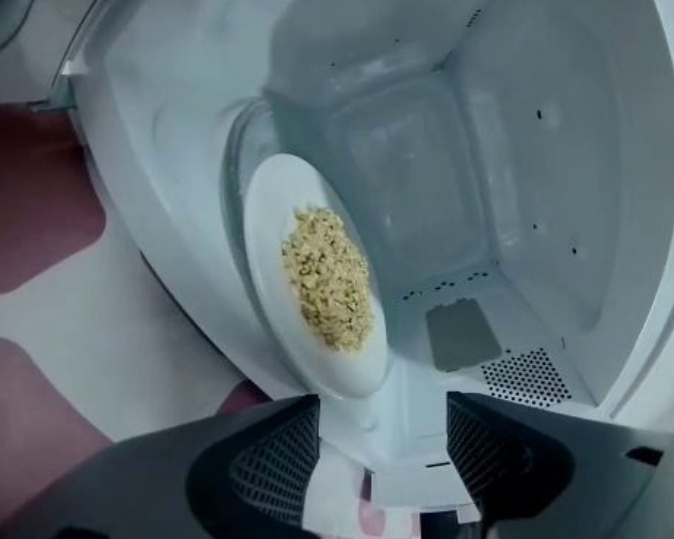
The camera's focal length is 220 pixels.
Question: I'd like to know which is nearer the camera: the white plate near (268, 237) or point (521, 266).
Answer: The white plate near (268, 237)

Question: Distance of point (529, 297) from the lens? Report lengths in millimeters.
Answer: About 199 mm

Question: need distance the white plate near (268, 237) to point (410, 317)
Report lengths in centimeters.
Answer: About 24 cm

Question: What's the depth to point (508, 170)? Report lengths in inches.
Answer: About 7 in

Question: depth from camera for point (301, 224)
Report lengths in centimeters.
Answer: About 12 cm

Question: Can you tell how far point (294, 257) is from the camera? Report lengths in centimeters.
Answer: About 10 cm

